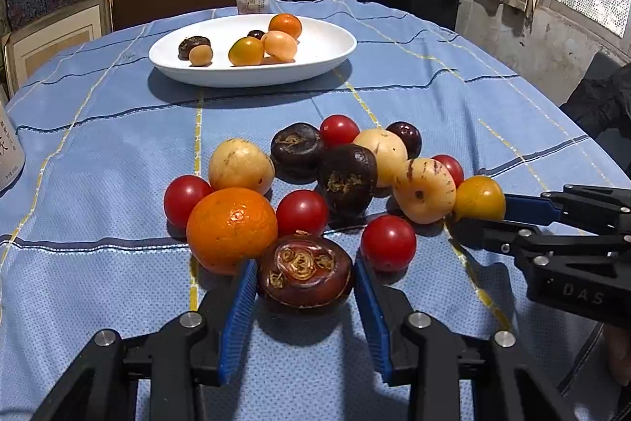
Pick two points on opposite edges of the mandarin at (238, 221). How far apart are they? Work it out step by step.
Physical size ≈ 4.4 cm
Edges: (192, 254), (268, 202)
Size in the image = √((268 - 192)² + (254 - 202)²) = 92 px
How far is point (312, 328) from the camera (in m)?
0.130
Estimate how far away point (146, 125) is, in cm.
23.8
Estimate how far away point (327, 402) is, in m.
0.104
